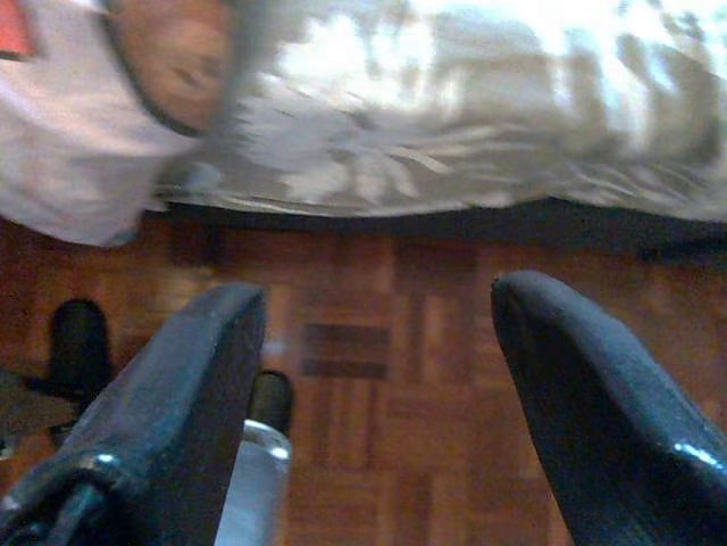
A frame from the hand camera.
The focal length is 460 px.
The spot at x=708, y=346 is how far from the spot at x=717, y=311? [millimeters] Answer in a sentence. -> The real-world distance between the spot at x=717, y=311 and the spot at x=708, y=346 is approximately 58 mm.
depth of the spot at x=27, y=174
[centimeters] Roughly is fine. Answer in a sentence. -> The spot at x=27, y=174 has a depth from the camera of 28 cm.
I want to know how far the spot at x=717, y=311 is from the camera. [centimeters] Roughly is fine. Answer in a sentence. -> From where the picture was taken, the spot at x=717, y=311 is about 72 cm away.
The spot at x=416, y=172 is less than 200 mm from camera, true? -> No.
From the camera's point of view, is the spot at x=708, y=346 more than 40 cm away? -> Yes.
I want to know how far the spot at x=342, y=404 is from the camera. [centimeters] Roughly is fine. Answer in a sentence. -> The spot at x=342, y=404 sits 66 cm from the camera.
